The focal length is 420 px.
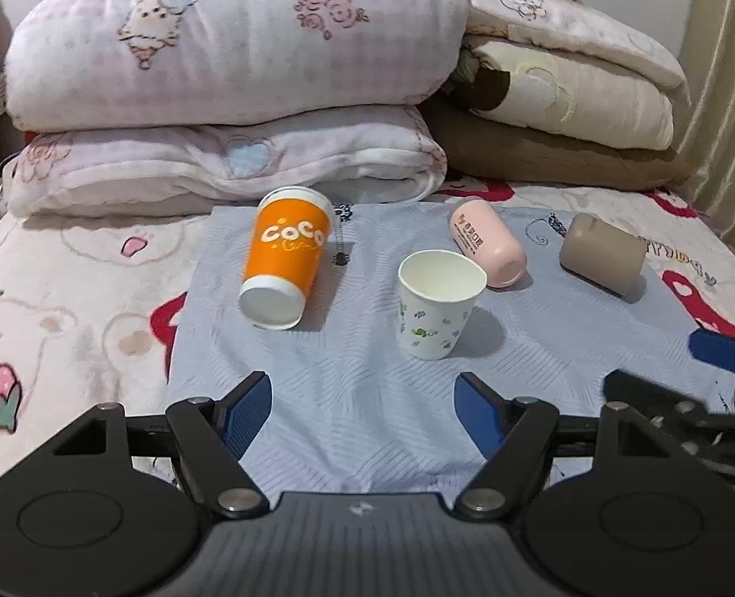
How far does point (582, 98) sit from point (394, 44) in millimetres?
386

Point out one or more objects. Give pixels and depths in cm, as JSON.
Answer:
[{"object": "pale blue cloth", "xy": [354, 412], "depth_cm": 31.5}, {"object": "pink cup", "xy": [490, 243], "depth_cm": 43.1}, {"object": "taupe cup", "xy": [601, 262], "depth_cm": 44.4}]

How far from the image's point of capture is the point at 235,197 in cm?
51.7

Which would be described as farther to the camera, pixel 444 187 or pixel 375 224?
pixel 444 187

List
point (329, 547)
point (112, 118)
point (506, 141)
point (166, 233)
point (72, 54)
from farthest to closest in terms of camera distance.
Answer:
1. point (506, 141)
2. point (166, 233)
3. point (112, 118)
4. point (72, 54)
5. point (329, 547)

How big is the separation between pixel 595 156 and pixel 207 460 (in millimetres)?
833

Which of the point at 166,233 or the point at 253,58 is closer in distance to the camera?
the point at 253,58

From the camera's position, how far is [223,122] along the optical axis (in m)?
0.482

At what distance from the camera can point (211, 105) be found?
0.440 m

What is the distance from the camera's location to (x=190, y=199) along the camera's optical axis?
50.9 cm

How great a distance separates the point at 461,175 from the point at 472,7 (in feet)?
0.985

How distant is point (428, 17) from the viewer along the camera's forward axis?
42.1 centimetres

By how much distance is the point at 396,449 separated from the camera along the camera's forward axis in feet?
0.971

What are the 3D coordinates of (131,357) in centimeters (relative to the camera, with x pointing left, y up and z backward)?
(22.4, -5.8, -34.9)

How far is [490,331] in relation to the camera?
404 mm

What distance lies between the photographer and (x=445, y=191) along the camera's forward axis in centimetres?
64.8

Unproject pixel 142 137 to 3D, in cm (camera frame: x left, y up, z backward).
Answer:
(28.4, 20.3, -44.3)

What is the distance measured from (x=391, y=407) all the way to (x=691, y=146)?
4.479ft
